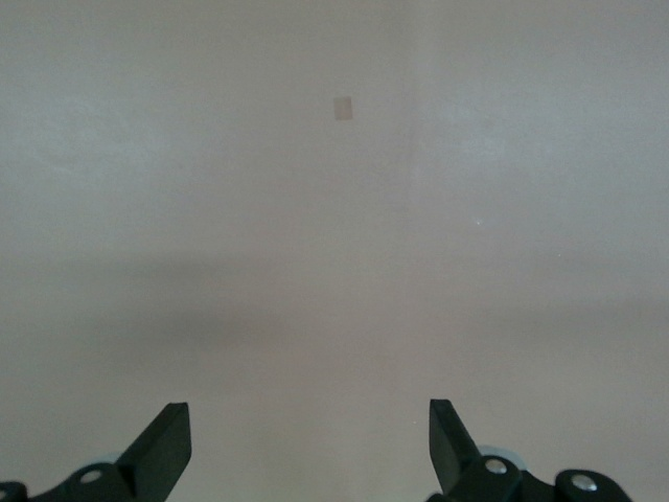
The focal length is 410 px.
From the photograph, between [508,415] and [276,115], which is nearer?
[276,115]

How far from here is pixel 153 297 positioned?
0.58 meters

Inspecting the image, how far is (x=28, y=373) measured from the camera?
0.60 metres

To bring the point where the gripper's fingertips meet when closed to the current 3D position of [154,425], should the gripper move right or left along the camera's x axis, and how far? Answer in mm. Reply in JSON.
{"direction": "left", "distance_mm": 51}

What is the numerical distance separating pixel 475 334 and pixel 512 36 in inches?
16.27

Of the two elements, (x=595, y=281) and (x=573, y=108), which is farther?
(x=595, y=281)

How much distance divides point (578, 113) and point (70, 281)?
75.1cm

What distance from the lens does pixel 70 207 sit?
56.1 centimetres

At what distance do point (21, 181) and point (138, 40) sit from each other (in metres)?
0.25

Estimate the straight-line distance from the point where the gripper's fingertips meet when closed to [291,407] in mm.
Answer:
487

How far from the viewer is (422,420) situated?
623mm

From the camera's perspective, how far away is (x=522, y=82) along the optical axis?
540 mm

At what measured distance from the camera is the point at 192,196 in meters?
0.56

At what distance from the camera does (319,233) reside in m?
0.57

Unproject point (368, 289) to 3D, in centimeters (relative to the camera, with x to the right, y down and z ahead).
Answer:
(4.4, 4.9, 58.7)

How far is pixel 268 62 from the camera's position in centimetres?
53.2

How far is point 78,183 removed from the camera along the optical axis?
0.56 meters

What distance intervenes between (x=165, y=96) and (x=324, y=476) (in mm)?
607

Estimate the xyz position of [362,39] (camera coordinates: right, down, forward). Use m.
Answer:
(0.032, -0.284, 0.528)

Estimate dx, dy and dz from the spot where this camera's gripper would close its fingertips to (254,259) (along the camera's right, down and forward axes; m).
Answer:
(-0.108, -0.056, 0.413)

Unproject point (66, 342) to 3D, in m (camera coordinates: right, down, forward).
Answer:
(-0.401, 0.129, 0.593)

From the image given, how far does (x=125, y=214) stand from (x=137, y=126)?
12.3 centimetres

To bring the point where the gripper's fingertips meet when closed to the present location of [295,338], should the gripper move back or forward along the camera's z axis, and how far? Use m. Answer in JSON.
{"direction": "forward", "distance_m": 0.434}

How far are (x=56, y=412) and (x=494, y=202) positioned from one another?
72.1 cm

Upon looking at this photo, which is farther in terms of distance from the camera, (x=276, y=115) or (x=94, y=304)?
(x=94, y=304)
